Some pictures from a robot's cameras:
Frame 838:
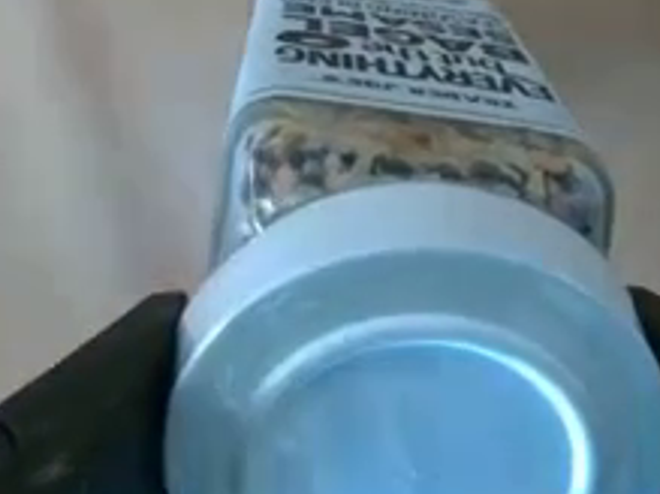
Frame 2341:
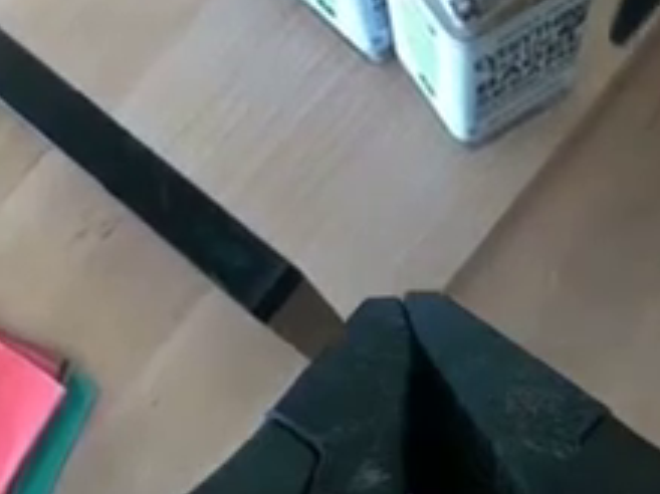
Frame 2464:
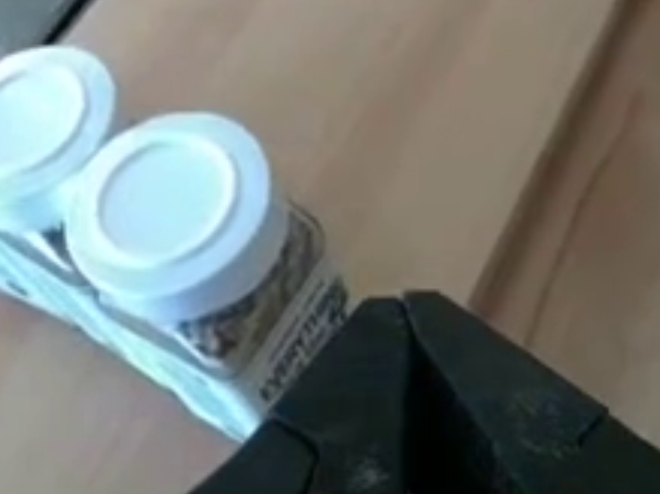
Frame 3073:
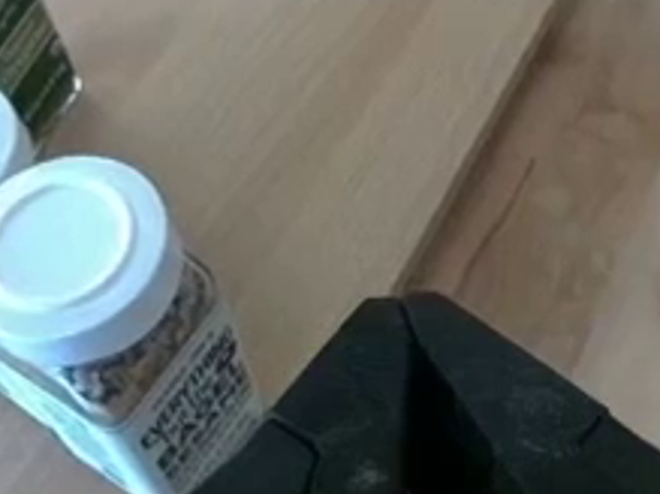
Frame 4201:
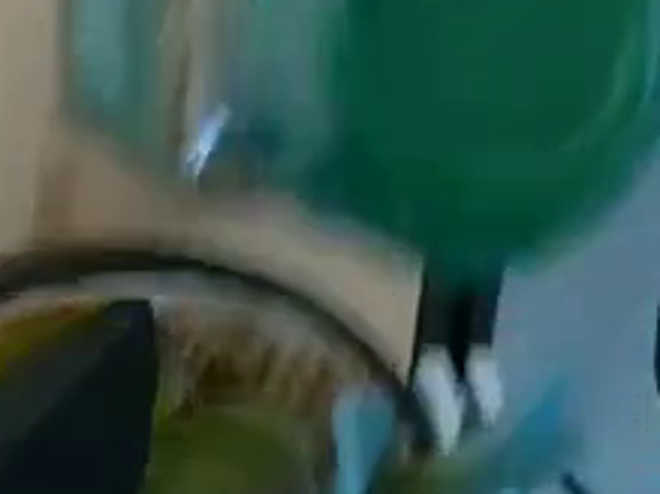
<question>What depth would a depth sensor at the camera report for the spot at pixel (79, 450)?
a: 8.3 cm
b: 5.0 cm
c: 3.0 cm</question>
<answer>a</answer>
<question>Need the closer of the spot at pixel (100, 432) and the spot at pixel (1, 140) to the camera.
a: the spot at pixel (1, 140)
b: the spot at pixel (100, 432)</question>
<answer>b</answer>
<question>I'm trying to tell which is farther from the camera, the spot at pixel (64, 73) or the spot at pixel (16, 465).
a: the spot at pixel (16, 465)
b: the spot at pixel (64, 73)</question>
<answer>b</answer>
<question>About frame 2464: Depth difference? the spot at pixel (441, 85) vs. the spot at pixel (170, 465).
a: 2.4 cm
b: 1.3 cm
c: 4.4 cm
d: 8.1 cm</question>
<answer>c</answer>
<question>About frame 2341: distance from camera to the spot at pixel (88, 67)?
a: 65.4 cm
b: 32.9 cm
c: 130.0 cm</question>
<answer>b</answer>
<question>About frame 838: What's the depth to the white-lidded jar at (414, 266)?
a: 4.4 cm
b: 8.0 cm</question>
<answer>b</answer>
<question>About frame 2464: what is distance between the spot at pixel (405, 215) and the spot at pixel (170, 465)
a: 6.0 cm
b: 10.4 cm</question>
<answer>b</answer>
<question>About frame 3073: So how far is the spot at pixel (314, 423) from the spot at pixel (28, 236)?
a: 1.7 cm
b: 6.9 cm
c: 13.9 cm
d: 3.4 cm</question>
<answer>c</answer>
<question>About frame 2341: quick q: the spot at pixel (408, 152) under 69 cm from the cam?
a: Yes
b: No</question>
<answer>a</answer>
